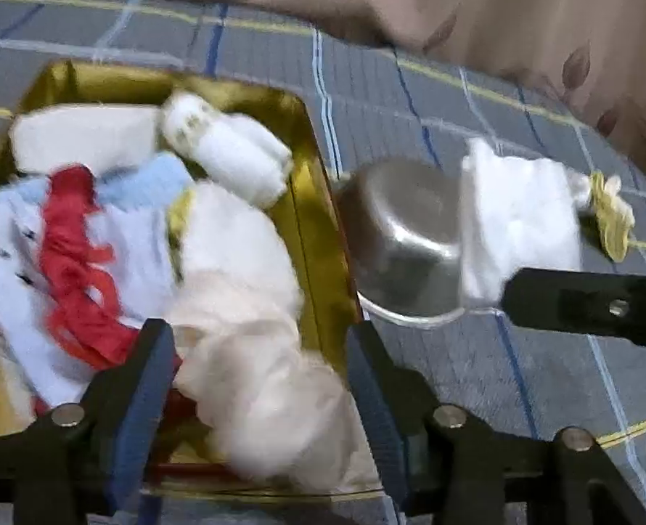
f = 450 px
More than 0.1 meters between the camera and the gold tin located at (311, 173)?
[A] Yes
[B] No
[A]
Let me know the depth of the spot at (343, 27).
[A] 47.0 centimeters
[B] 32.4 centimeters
[A]
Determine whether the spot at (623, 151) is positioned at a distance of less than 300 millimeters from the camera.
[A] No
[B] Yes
[A]
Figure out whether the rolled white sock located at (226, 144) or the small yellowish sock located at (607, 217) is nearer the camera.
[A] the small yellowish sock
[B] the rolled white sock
[B]
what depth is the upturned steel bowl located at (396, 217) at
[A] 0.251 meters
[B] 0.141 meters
[A]
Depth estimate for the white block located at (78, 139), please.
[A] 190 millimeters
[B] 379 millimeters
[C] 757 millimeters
[A]
